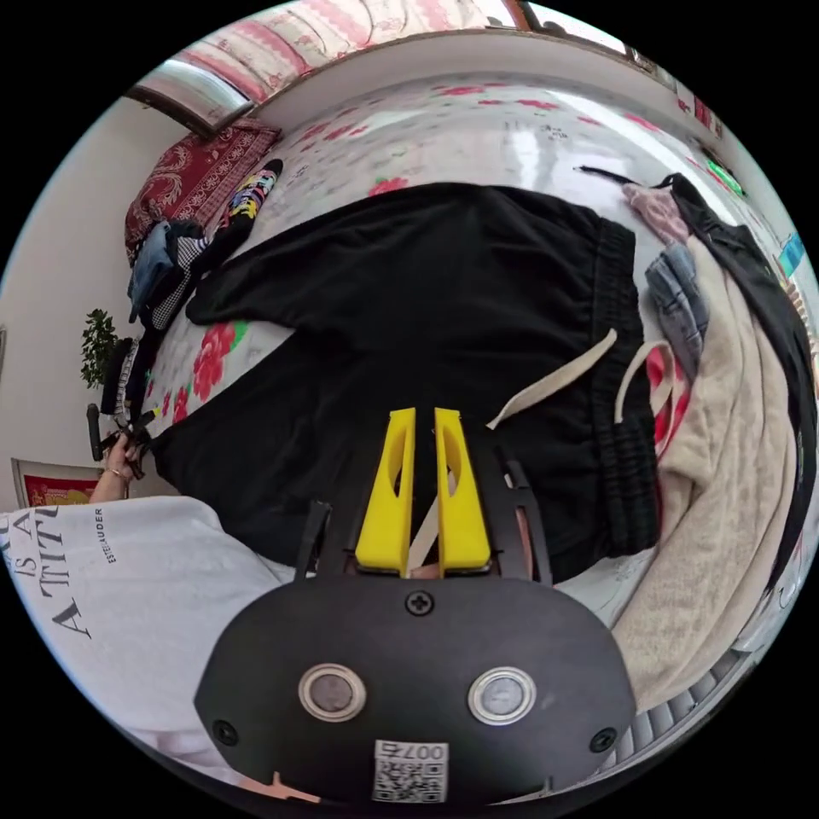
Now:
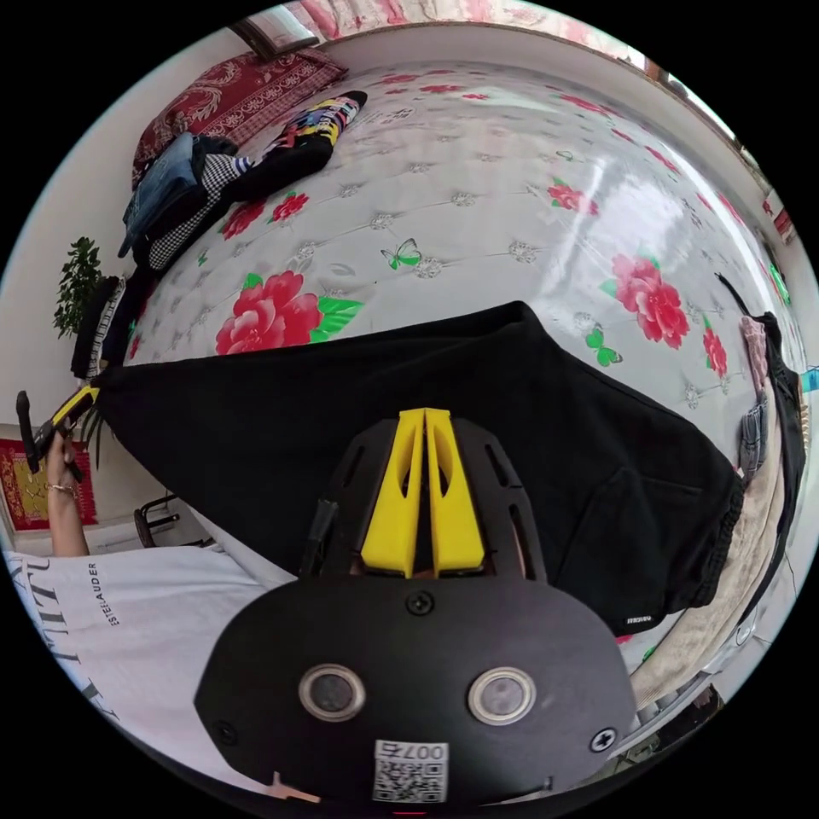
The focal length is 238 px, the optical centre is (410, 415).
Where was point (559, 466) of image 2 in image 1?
[336, 380]
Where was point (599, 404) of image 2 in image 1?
[365, 326]
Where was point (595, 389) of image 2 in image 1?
[360, 317]
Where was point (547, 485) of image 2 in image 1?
[329, 396]
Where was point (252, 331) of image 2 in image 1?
[209, 355]
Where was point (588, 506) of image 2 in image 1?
[366, 408]
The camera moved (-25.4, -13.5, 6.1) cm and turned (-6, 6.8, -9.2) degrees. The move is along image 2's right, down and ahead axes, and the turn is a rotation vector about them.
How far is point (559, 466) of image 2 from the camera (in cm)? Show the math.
Match in image 1: (336, 380)
Lens distortion: too large to triangulate
Depth by eye ≈ 19.9 cm
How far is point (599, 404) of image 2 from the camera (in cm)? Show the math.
Match in image 1: (365, 326)
Lens distortion: too large to triangulate
Depth by eye ≈ 19.3 cm
